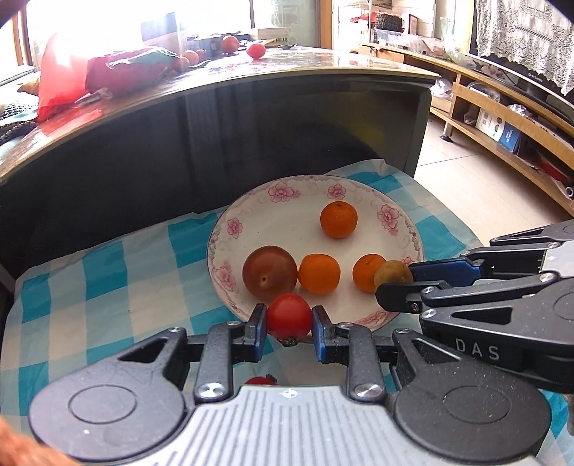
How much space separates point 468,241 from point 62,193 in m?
0.43

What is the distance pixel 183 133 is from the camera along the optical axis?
212 millimetres

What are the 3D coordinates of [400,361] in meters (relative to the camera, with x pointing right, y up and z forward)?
(0.039, -0.039, 0.082)

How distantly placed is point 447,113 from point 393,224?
1202 millimetres

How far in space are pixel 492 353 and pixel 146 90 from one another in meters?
0.33

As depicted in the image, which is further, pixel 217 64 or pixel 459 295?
pixel 217 64

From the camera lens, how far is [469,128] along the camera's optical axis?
0.90 m

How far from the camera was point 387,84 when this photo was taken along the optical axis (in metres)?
0.25

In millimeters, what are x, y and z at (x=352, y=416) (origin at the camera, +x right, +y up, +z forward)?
(14, -36, 48)

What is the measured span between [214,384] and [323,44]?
113.99 inches

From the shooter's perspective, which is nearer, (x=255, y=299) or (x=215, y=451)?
(x=215, y=451)

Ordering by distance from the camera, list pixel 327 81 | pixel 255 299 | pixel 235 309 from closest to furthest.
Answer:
1. pixel 235 309
2. pixel 255 299
3. pixel 327 81

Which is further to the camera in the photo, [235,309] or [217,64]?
[217,64]

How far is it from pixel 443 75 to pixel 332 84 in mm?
1360

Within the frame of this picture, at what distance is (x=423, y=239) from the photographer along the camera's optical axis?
9.89 inches

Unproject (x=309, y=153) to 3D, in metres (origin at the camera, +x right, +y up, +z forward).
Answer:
(0.024, 0.110, 0.294)

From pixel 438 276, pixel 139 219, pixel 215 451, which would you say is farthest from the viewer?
pixel 139 219

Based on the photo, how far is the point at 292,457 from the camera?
0.04 meters

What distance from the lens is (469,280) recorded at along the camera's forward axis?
133 mm

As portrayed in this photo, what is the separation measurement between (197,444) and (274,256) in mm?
157

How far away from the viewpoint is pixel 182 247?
0.832 ft

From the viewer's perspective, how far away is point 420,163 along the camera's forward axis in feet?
2.94

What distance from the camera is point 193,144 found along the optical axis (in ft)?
0.74
